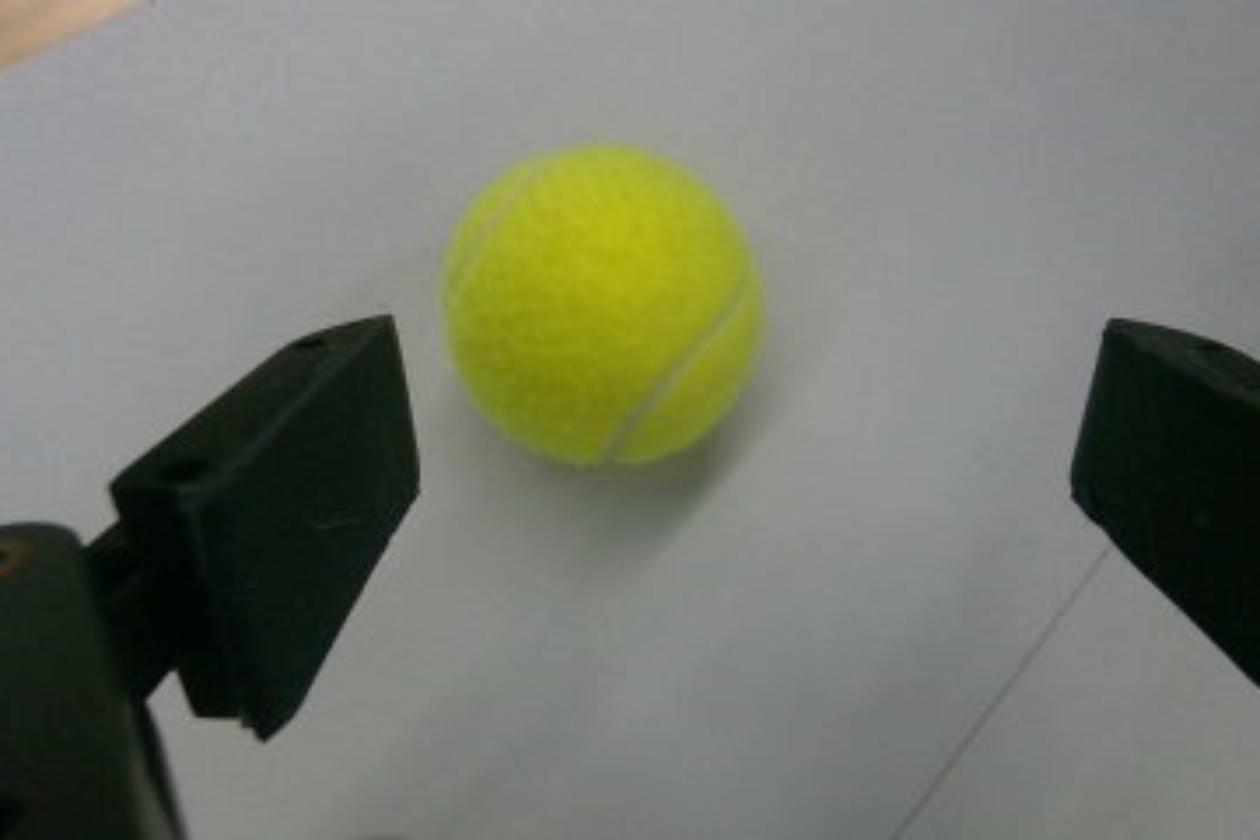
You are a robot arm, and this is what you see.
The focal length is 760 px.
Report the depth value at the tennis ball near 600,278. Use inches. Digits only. 5.2
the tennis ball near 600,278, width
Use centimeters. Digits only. 6.1
